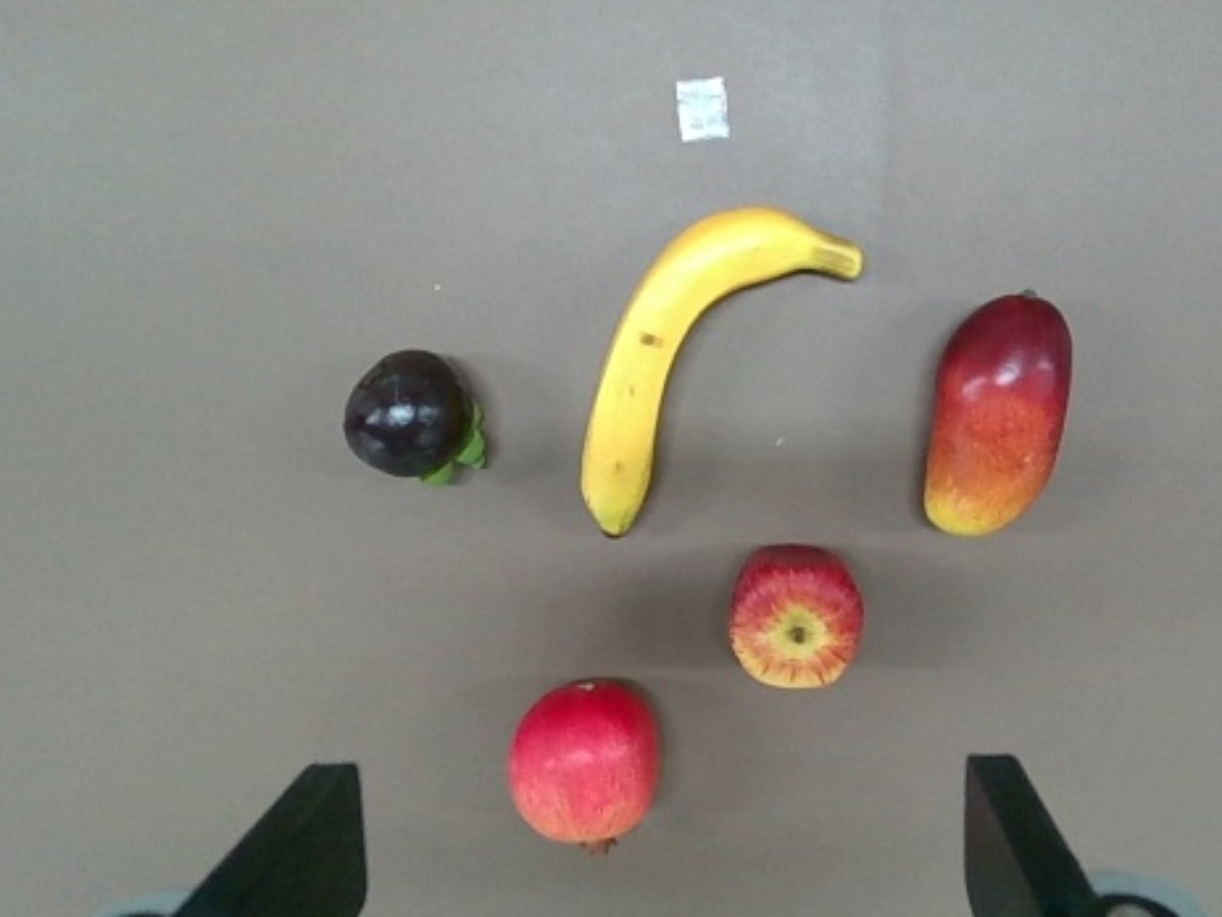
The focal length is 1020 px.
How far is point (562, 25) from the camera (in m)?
0.51
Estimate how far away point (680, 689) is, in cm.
55.7
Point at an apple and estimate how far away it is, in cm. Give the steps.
Location: (794, 615)
Endpoints: (730, 617), (862, 617)
Size in pixels = 862 − 730 = 132 px
True size ≈ 6.3 cm
Depth = focal length × true size / size in pixels = 1020 × 6.3 / 132 = 48.7 cm
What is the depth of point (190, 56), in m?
0.51
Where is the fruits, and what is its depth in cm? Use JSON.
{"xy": [588, 765], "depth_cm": 49.7}
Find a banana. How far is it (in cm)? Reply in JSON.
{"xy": [675, 343], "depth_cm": 49.9}
